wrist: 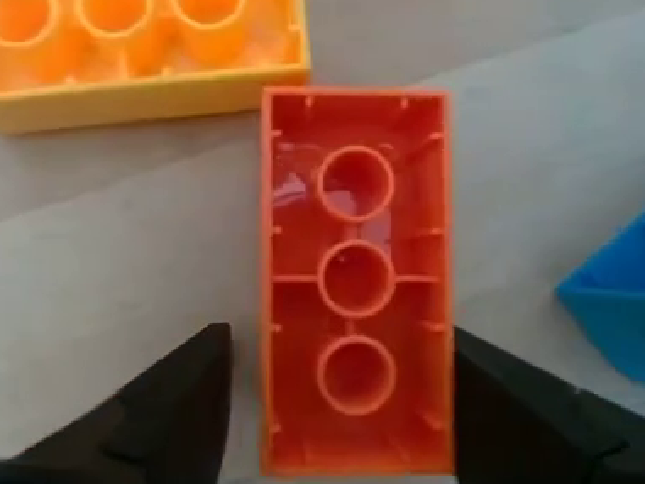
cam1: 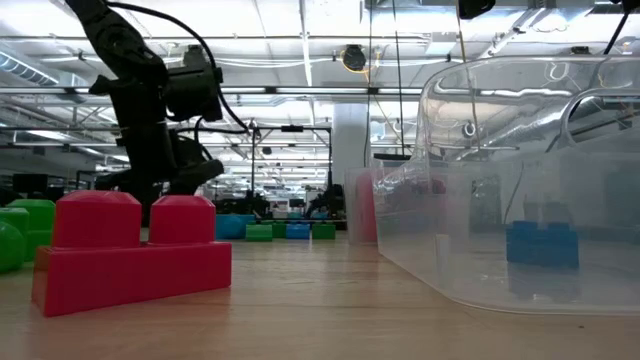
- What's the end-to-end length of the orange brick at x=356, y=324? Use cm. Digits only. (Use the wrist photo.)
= 5.8
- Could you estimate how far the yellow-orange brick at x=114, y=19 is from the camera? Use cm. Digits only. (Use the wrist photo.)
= 8.9
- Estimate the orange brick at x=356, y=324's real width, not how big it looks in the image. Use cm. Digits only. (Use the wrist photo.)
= 2.8
